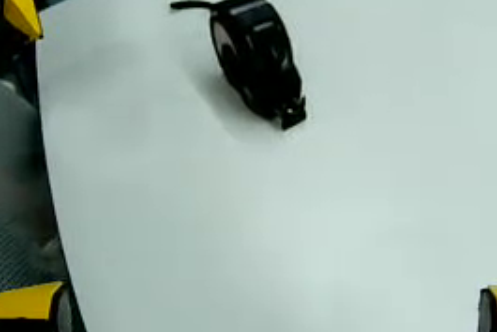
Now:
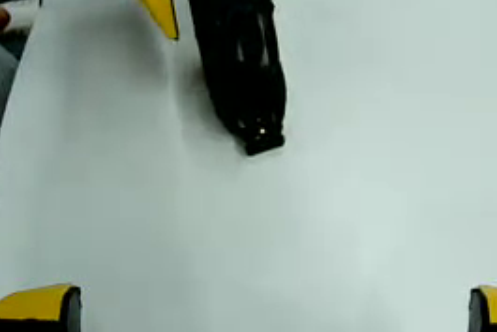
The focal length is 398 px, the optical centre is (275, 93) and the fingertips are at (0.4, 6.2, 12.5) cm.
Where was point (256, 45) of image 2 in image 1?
[282, 49]
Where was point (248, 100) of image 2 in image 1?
[277, 89]
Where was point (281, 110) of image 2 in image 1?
[299, 95]
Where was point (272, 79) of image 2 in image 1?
[291, 74]
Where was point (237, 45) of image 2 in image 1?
[271, 50]
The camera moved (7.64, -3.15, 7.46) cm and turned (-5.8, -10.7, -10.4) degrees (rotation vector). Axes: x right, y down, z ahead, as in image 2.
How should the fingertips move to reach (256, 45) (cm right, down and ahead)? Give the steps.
In image 1: (282, 49)
Lens distortion: small
Corrected for the turn = (282, 49) rotated by (5.8, 10.7, 10.4) degrees = (370, 15)
Parallax in x = 370 - 256 = 114 px
Pixels from centre = 370 - 275 = 95 px
Depth = (focal length × move right - pixels from centre × move ahead) / parallax = (398 × 7.64 - 95 × 7.46) / 114 = (3040.72 - 708.7) / 114 = 2332.02 / 114 = 20.5 cm
Right of the camera = (x - centre x) × depth / focal length = (256 - 275) × 20.5 / 398 = -1.0 cm
Down from the camera = (y - centre y) × depth / focal length = (45 - 93) × 20.5 / 398 = -2.5 cm
From the fingertips = (right, down, depth) - fingertips = (-1.0, -2.5, 20.5) - (0.4, 6.2, 12.5) = (-1.4, -8.7, 8.0) cm
Between the fingers? no
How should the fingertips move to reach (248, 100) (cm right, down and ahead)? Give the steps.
In image 1: (277, 89)
Lens distortion: small
Corrected for the turn = (277, 89) rotated by (5.8, 10.7, 10.4) degrees = (357, 55)
Parallax in x = 357 - 248 = 109 px
Pixels from centre = 357 - 275 = 82 px
Depth = (focal length × move right - pixels from centre × move ahead) / parallax = (398 × 7.64 - 82 × 7.46) / 109 = (3040.72 - 611.72) / 109 = 2429 / 109 = 22.3 cm
Right of the camera = (x - centre x) × depth / focal length = (248 - 275) × 22.3 / 398 = -1.5 cm
Down from the camera = (y - centre y) × depth / focal length = (100 - 93) × 22.3 / 398 = 0.4 cm
From the fingertips = (right, down, depth) - fingertips = (-1.5, 0.4, 22.3) - (0.4, 6.2, 12.5) = (-1.9, -5.8, 9.8) cm
Between the fingers? no
